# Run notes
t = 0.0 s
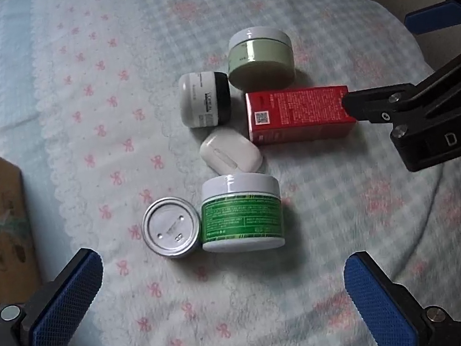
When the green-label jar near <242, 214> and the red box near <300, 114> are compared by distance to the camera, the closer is the green-label jar.
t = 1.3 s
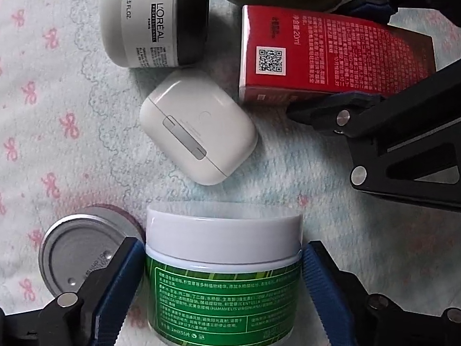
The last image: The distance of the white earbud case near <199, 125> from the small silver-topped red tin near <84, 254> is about 84 mm.
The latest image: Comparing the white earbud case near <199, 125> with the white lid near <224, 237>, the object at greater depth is the white earbud case.
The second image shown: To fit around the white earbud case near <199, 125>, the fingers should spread 56 mm.
